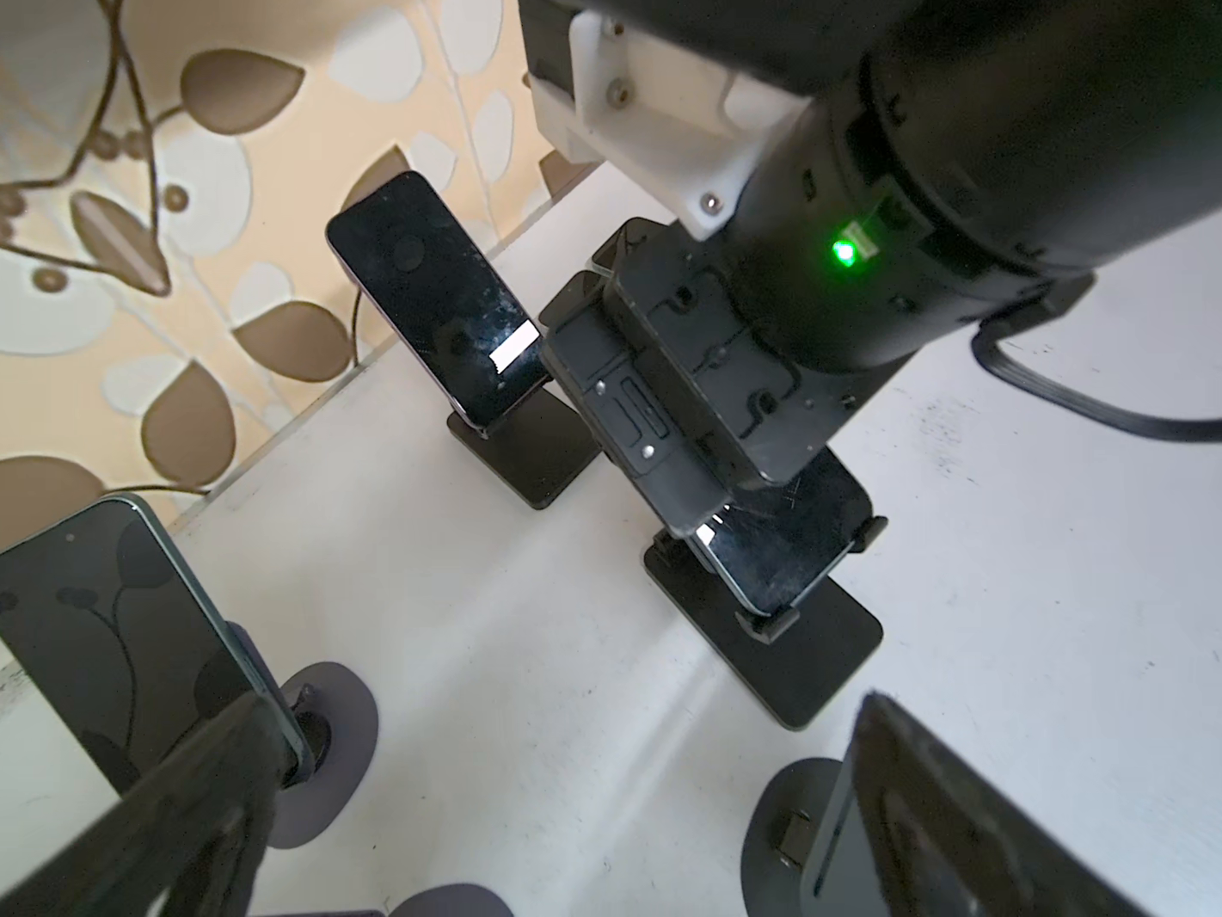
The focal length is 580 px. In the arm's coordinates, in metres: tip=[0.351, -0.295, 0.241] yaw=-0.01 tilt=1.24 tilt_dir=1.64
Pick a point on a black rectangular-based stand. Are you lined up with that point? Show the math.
Black rectangular-based stand: at (795, 671)
Where the gripper would land if it went straight down: (680, 896)
Gap right in the image ≈ 0.071 m
Gap up in the image ≈ 0.080 m
Image right, in the arm's axes = (cos(yaw), sin(yaw)) = (cos(-0.01), sin(-0.01)) = (1.000, -0.010)
Image up, in the arm's axes = (-sin(yaw), cos(yaw)) = (0.010, 1.000)
Move = gap right * image right + gap up * image up = 0.071 * (1.000, -0.010) + 0.080 * (0.010, 1.000) = (0.072, 0.079) m
New position = tip + move = (0.351, -0.295) + (0.072, 0.079) = (0.423, -0.216) m
Length of the move = sqrt(0.072^2 + 0.079^2) = 0.107 m
Lined up (within 0.02 m)? 0.107 >= 0.02, so no
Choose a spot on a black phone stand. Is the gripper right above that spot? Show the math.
Black phone stand: at (537, 449)
Where the gripper would land if it went straight down: (680, 896)
Gap right in the image ≈ -0.065 m
Gap up in the image ≈ 0.234 m
Image right, in the arm's axes = (cos(yaw), sin(yaw)) = (cos(-0.01), sin(-0.01)) = (1.000, -0.010)
Image up, in the arm's axes = (-sin(yaw), cos(yaw)) = (0.010, 1.000)
Move = gap right * image right + gap up * image up = -0.065 * (1.000, -0.010) + 0.234 * (0.010, 1.000) = (-0.063, 0.235) m
New position = tip + move = (0.351, -0.295) + (-0.063, 0.235) = (0.288, -0.060) m
Length of the move = sqrt((-0.063)^2 + 0.235^2) = 0.243 m
Lined up (within 0.02 m)? 0.243 >= 0.02, so no
